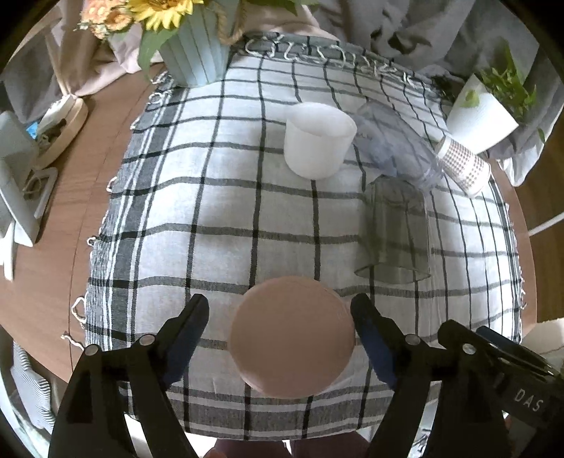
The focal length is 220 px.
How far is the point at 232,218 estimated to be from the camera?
0.684ft

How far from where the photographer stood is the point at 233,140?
0.238 m

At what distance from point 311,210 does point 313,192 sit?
0.022m

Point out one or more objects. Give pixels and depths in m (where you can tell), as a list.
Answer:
- clear glass tumbler (393, 233)
- checked tablecloth (219, 211): 0.209 m
- white plant pot (479, 123)
- white cup (319, 141): 0.169 m

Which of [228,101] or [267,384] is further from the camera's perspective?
[228,101]

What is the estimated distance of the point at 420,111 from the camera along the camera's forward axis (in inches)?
12.58

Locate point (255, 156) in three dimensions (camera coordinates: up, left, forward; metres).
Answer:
(0.094, 0.028, 0.233)

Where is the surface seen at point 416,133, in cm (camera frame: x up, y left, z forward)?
(12.4, -16.0, 19.5)

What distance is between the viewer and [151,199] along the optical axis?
0.205 meters

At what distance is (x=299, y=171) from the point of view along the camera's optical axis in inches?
8.44

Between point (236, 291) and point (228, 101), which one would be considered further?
point (228, 101)

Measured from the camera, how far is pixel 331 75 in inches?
12.33

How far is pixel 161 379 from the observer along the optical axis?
55 mm

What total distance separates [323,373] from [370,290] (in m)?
0.141

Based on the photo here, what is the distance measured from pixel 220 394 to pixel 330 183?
0.246 m

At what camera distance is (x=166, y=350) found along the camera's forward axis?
2.55 inches

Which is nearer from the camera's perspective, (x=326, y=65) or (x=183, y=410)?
(x=183, y=410)

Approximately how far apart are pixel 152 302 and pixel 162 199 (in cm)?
10.7
